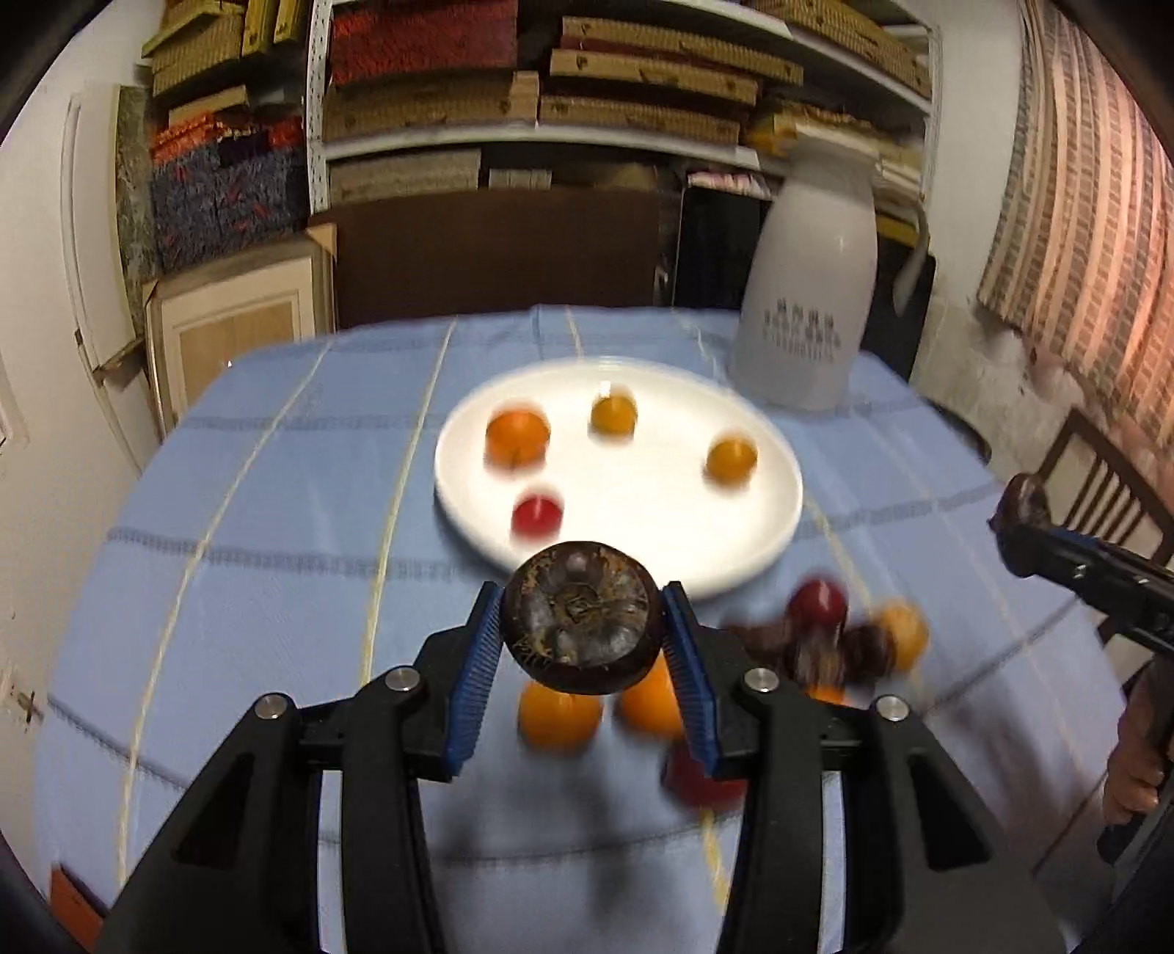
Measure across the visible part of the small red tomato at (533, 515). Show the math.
True size ≈ 2.9 cm
Opposite edges: (512, 515), (562, 515)
Size in pixels = 562 − 512 = 50 px
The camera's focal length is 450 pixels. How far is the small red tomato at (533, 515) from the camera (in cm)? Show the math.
Distance = focal length × true size / size in pixels = 450 × 2.9 / 50 = 26.1 cm
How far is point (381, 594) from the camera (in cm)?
24.3
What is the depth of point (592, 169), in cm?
98.6
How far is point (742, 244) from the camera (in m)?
1.057
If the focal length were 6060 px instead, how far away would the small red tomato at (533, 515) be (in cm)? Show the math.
Distance = focal length × true size / size in pixels = 6060 × 2.9 / 50 = 351.5 cm
